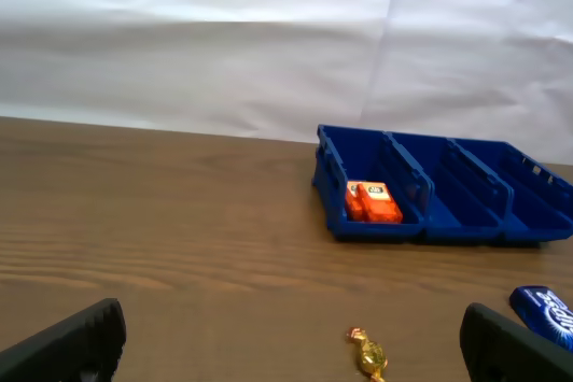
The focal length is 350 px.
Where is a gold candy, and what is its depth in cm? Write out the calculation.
Pixel: (369, 355)
Opposite edges: (358, 364), (383, 351)
Size in pixels = sqrt((383 - 358)^2 + (364 - 351)^2) = 28 px
Real size ≈ 2.2 cm
Depth = focal length * real size / size in pixels = 350 * 2.2 / 28 = 27.5 cm
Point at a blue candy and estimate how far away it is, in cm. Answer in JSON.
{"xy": [558, 321], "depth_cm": 29.9}
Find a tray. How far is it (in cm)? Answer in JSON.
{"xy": [508, 220], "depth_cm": 39.1}
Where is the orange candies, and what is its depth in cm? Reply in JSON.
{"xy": [373, 201], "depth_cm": 39.1}
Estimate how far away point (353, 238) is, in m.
0.404
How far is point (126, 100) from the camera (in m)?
0.543
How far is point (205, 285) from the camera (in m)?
0.314
